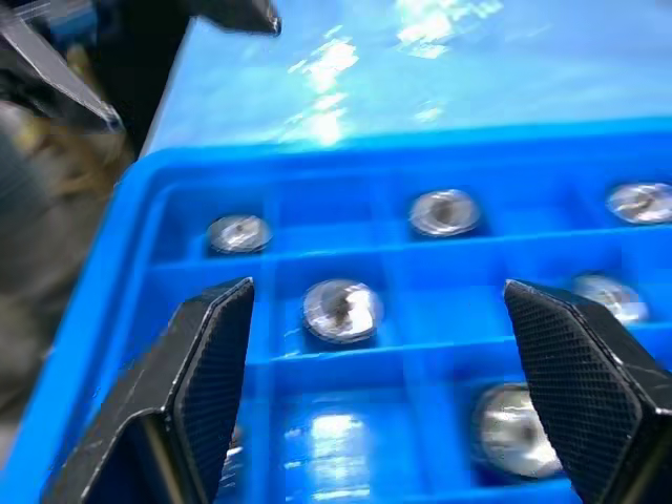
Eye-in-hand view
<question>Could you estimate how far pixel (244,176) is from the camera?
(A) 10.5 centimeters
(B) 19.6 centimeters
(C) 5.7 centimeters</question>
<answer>(B) 19.6 centimeters</answer>
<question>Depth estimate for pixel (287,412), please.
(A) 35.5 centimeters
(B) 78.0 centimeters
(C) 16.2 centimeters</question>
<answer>(C) 16.2 centimeters</answer>
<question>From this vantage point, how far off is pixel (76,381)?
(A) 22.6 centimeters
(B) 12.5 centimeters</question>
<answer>(B) 12.5 centimeters</answer>
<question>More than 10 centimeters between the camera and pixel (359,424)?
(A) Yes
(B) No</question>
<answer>(A) Yes</answer>
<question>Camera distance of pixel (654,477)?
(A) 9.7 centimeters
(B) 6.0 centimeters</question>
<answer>(B) 6.0 centimeters</answer>
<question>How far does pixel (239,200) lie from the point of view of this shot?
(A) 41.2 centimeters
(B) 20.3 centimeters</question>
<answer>(B) 20.3 centimeters</answer>
